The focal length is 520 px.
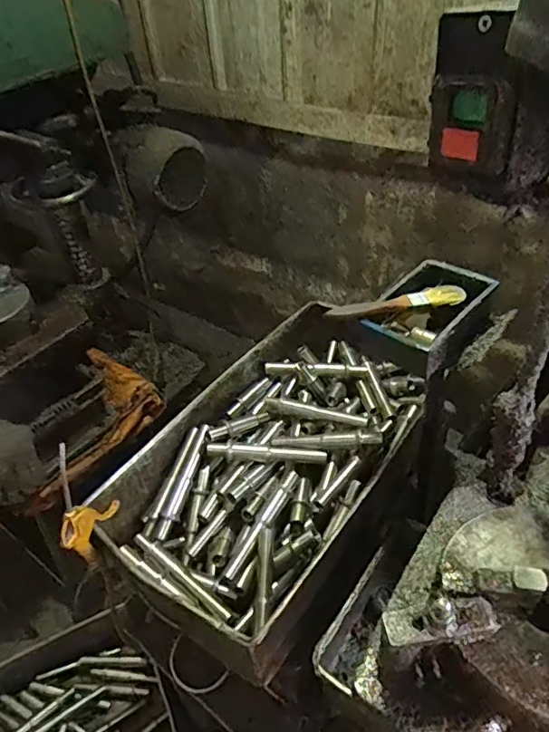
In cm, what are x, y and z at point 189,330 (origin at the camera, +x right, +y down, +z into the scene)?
(-36.5, -15.4, 225.7)

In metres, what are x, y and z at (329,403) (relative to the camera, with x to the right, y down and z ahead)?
(0.098, 0.067, 0.933)

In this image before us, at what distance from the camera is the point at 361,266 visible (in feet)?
5.150

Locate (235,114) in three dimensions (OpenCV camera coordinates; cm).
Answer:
(-11.5, -73.6, 153.5)

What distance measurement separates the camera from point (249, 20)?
50.78 inches

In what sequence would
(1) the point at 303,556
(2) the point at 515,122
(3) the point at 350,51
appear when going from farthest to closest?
(3) the point at 350,51
(1) the point at 303,556
(2) the point at 515,122

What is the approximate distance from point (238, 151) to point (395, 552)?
4.212 feet

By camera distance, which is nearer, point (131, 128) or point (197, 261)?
point (131, 128)

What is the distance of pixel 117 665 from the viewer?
4.163 ft

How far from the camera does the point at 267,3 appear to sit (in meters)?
1.270

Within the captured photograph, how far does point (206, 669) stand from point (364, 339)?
662mm

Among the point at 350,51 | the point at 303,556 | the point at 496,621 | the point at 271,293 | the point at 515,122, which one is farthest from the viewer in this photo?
the point at 271,293

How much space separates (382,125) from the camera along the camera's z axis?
1211 mm

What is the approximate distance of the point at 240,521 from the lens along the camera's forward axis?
2.647 ft

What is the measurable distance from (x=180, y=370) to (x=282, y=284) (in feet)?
1.807

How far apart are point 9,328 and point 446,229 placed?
1.070 m

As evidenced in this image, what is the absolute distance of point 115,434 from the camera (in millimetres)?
1236

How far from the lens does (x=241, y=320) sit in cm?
215.9

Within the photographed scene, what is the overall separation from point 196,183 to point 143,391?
0.510 m

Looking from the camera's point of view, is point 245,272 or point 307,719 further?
point 245,272

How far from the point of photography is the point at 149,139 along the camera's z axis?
1166 mm

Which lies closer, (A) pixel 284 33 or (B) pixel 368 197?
(A) pixel 284 33

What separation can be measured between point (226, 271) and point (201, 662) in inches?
57.18
